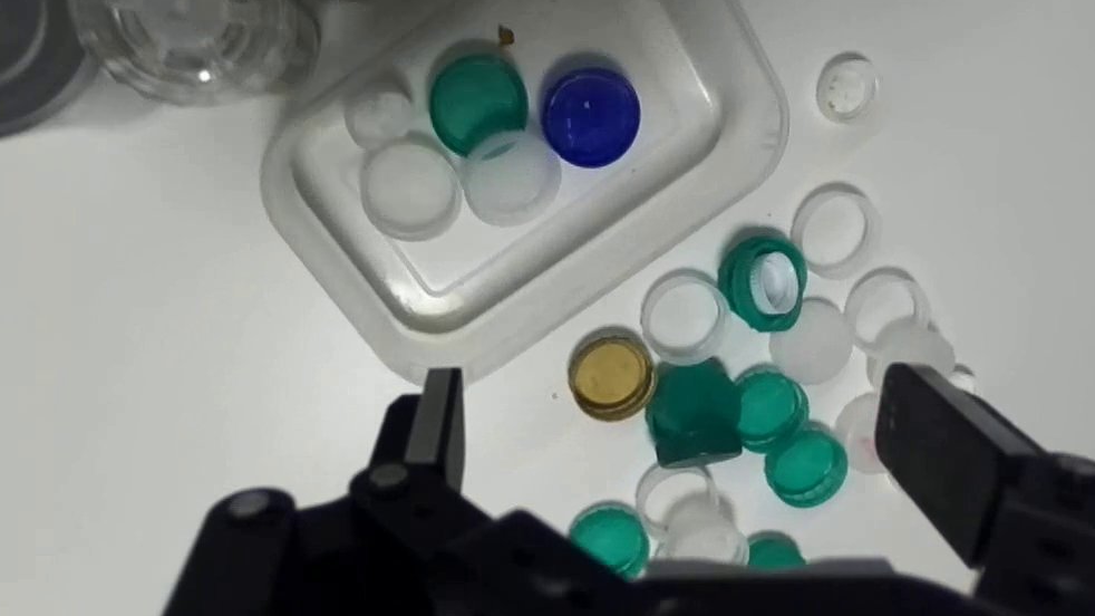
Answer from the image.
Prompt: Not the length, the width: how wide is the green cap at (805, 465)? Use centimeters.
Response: 4.1

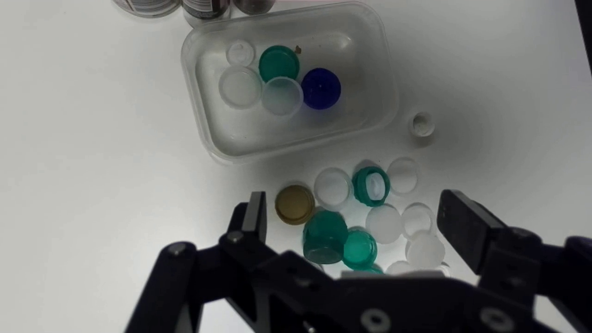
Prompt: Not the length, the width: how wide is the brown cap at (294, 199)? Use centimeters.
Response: 4.0

